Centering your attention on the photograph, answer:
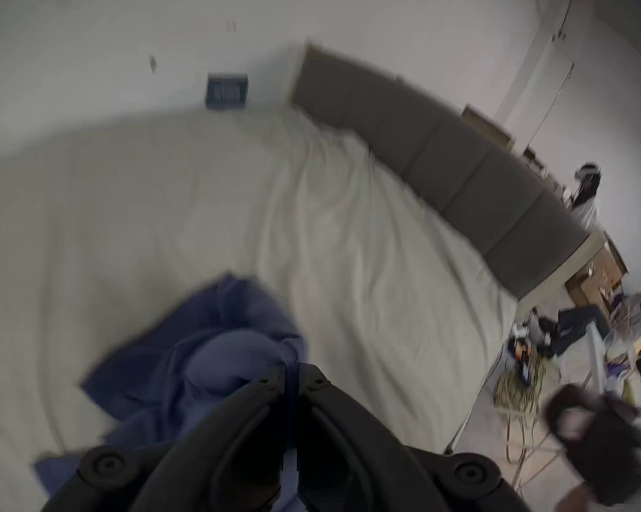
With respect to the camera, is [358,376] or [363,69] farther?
[363,69]

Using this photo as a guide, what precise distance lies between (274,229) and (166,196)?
0.20 m

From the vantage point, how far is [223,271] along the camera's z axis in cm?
33.1

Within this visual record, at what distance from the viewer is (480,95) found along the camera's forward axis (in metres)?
2.26

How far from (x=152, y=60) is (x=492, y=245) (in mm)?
1171

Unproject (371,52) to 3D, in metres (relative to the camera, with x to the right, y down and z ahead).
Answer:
(0.308, -1.117, 1.085)

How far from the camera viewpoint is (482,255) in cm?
58.1

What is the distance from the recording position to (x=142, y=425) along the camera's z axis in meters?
0.17

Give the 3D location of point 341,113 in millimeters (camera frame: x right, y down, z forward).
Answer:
(81, -490, 786)

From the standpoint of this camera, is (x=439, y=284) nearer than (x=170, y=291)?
No

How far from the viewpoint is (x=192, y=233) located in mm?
354

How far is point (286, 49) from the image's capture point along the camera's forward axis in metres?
0.83

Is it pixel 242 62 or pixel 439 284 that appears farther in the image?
pixel 242 62

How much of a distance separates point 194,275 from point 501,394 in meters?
1.51

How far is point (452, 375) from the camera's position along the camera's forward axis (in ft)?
1.22

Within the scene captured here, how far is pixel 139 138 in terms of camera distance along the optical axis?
1.584 feet

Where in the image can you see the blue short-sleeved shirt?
(219,361)

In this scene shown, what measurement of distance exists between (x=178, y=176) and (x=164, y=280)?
0.814 feet
